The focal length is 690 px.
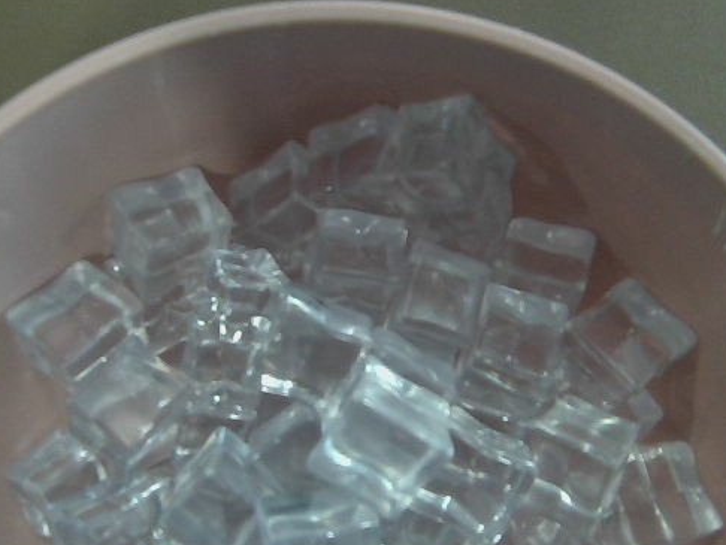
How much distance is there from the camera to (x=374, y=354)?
162 mm

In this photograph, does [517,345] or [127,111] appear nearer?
[127,111]

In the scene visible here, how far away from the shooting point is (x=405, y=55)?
0.419ft

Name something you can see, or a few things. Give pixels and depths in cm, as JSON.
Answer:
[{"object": "ice", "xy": [365, 433], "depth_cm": 14.9}]

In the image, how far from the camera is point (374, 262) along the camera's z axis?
0.544 feet

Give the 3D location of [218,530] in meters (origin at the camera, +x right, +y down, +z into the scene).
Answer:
(-0.035, 0.062, 0.164)

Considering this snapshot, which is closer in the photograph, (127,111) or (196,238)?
(127,111)

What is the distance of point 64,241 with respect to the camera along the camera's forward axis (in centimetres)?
16.5

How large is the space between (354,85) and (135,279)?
0.236ft

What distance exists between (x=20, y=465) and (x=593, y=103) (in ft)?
0.519

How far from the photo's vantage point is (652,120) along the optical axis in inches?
4.74

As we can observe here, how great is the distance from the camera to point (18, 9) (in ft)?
0.680

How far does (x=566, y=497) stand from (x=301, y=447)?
0.066 meters

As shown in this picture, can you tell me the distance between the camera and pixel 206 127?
0.154m

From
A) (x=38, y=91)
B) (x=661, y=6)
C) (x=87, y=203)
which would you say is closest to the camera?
(x=38, y=91)

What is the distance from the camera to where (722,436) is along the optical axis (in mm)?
162

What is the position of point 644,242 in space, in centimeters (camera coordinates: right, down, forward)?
(6.5, -0.7, 15.9)

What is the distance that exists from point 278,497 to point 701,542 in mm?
104
